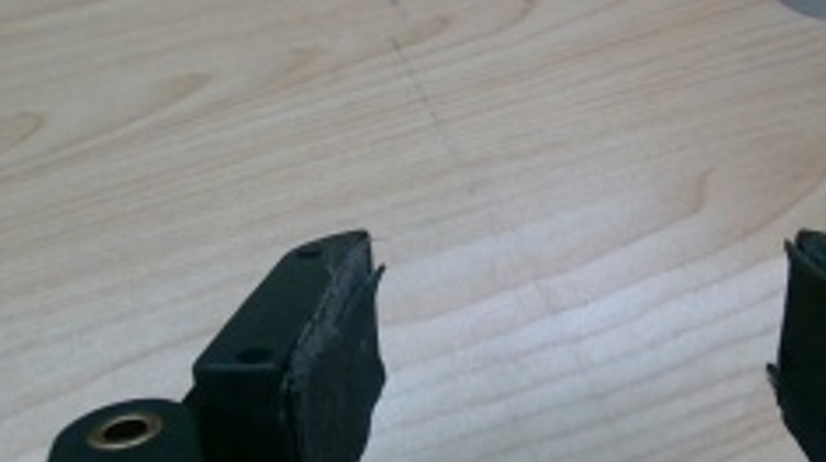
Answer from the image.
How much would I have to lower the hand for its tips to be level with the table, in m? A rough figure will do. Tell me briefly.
I'd estimate 0.09 metres.
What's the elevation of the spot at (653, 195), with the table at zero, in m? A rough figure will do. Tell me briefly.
Its height is 0.00 metres.
